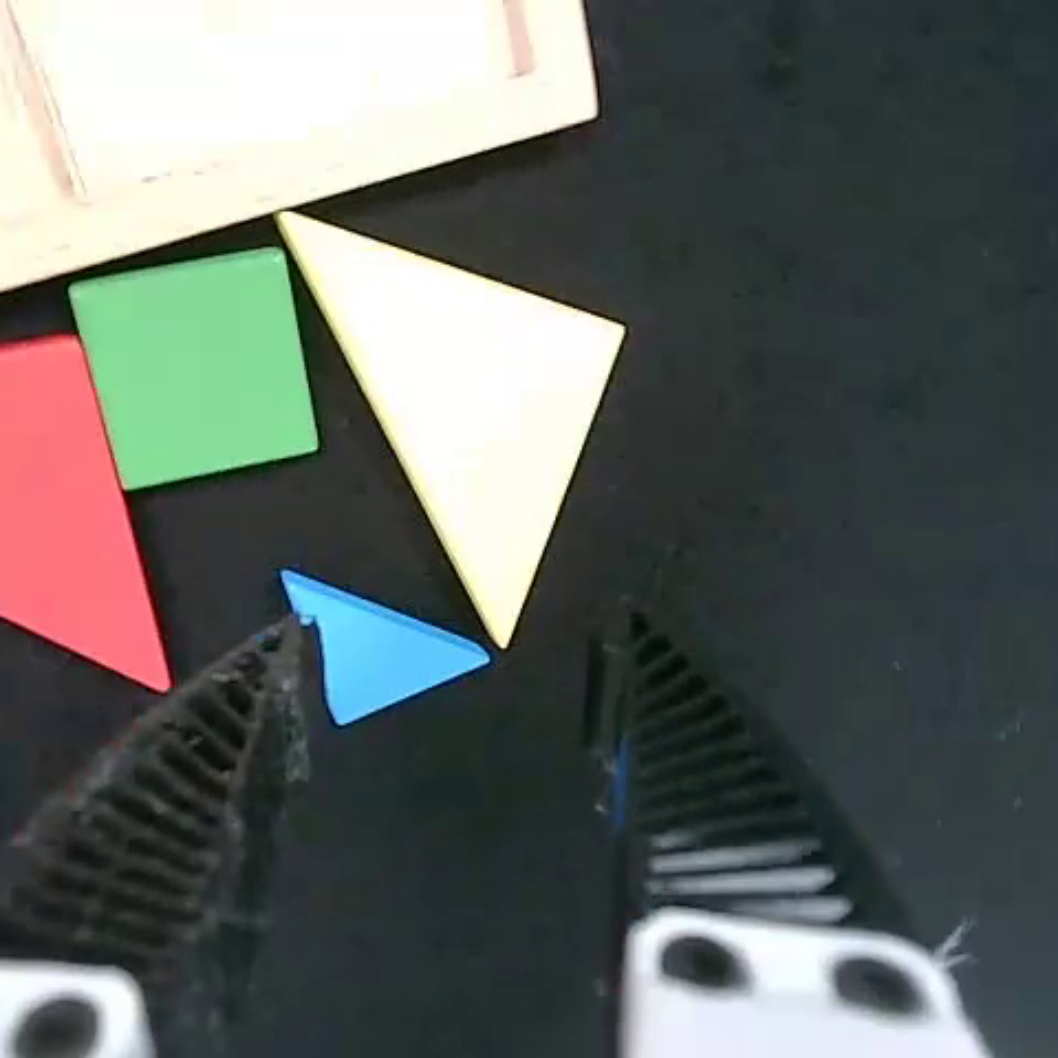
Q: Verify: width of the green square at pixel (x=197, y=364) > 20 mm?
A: Yes
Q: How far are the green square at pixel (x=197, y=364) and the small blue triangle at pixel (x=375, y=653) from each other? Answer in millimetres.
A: 66 mm
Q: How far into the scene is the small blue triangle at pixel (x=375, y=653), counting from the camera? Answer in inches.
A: 7.8 in
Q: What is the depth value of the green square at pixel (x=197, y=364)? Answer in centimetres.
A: 17.0 cm
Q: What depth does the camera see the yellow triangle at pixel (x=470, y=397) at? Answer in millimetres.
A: 187 mm
